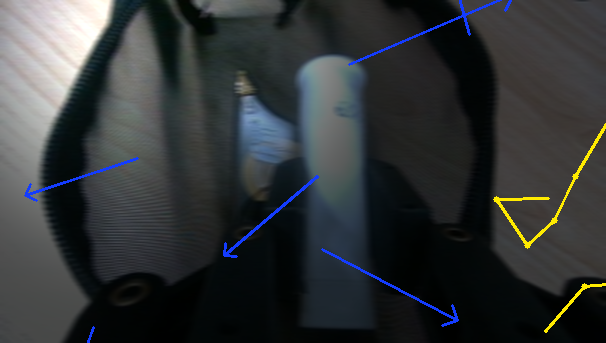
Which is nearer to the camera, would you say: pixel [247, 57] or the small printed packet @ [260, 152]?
small printed packet @ [260, 152]
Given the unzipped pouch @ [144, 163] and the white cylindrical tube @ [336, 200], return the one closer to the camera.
white cylindrical tube
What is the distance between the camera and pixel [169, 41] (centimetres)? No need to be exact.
15
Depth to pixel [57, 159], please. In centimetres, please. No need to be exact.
10
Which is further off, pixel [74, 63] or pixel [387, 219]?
pixel [74, 63]
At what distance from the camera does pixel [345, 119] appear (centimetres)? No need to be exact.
10
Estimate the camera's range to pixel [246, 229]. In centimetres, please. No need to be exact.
7
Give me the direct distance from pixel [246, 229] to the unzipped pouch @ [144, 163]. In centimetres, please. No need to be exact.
9
